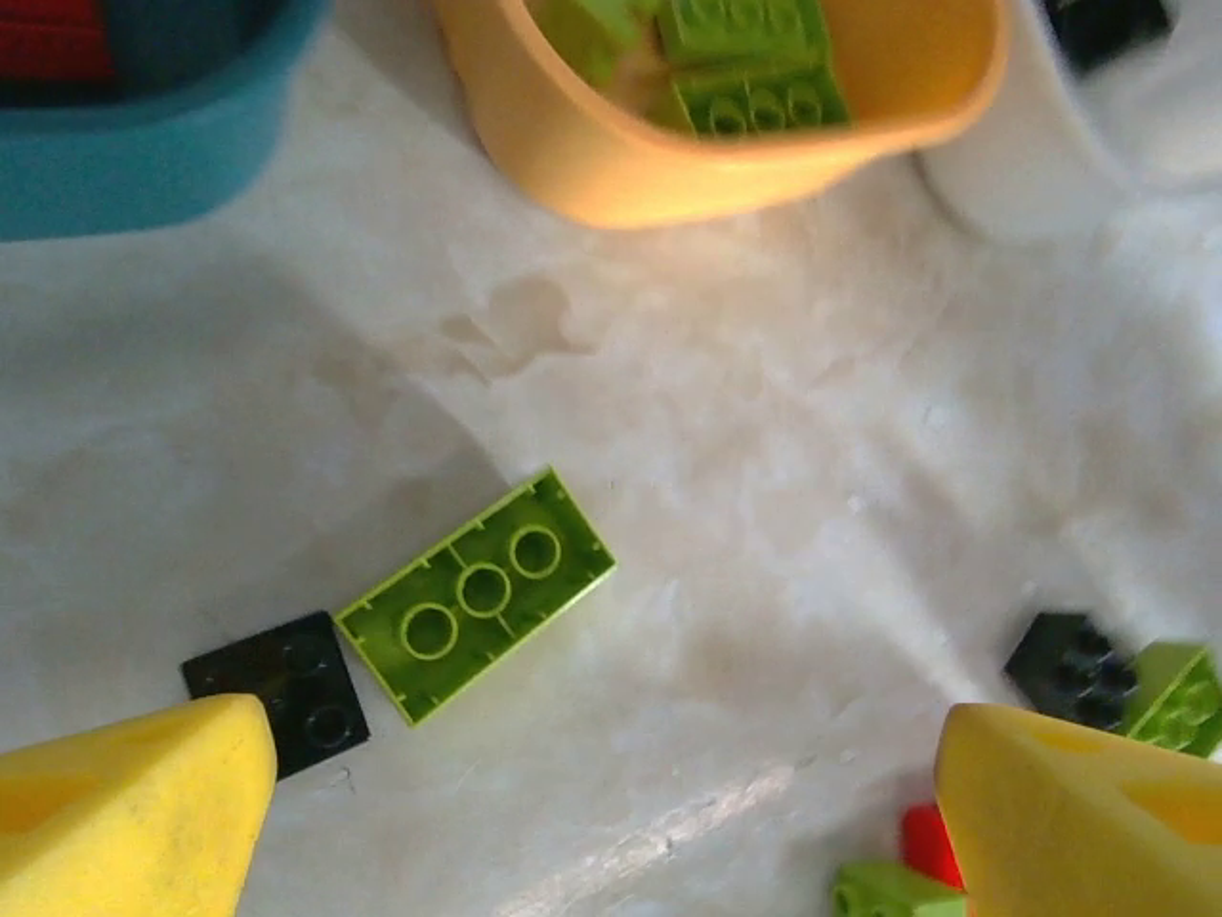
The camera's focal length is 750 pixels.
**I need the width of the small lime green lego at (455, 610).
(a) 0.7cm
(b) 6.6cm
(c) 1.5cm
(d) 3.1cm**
d

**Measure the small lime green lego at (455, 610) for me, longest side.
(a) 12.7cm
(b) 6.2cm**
b

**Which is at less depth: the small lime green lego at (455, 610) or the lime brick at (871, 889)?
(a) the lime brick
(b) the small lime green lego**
b

